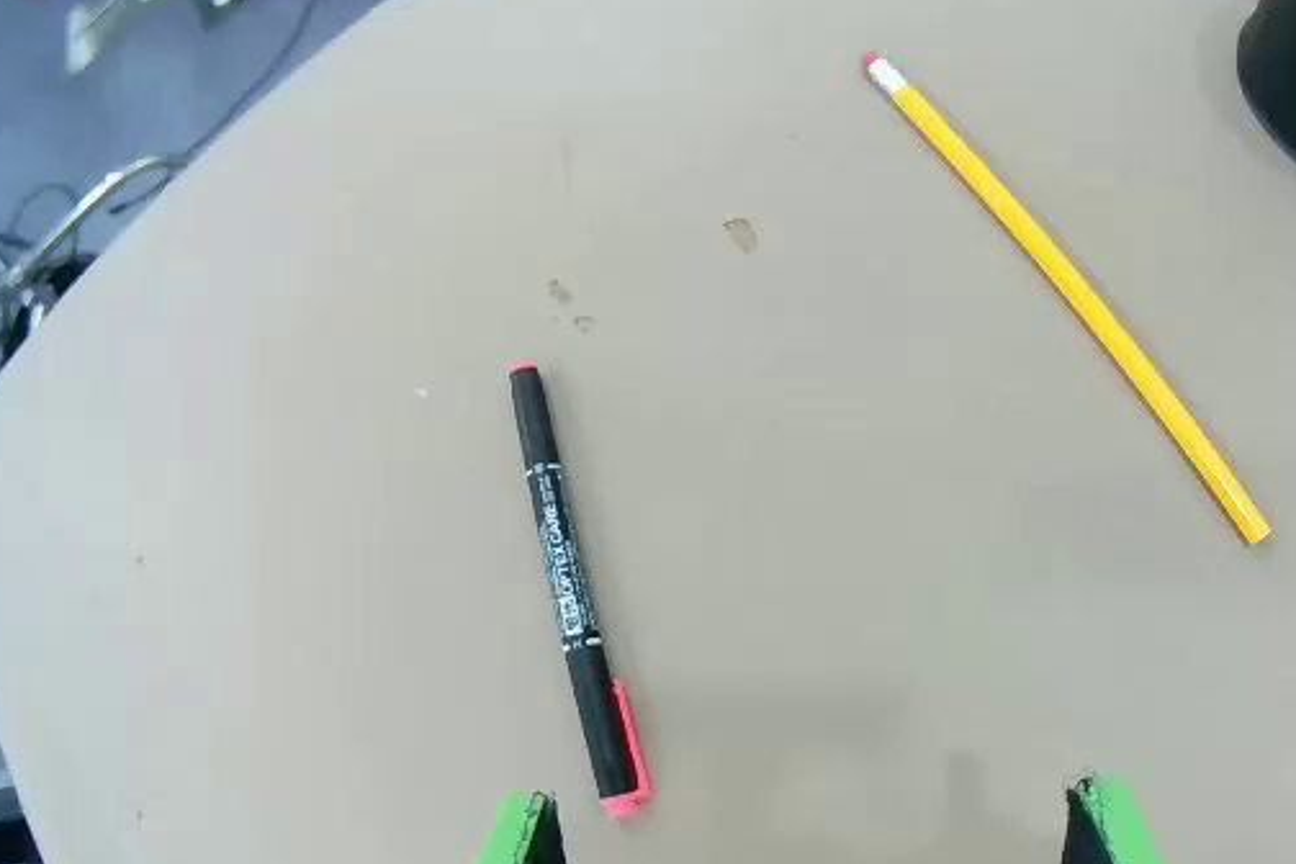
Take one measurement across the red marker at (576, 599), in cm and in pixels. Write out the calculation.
Physical size ≈ 13.2 cm
Opposite edges: (518, 366), (630, 812)
Size in the image = √((630 − 518)² + (812 − 366)²) = 460 px
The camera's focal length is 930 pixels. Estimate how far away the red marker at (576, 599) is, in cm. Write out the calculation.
Depth = focal length × physical size ÷ size in the image = 930 × 13.2 ÷ 460 = 26.7 cm
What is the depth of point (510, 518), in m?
0.27
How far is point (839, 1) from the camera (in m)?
0.27
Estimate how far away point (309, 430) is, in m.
0.28
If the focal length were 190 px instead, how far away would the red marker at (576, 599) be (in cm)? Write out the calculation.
Depth = focal length × physical size ÷ size in the image = 190 × 13.2 ÷ 460 = 5.5 cm
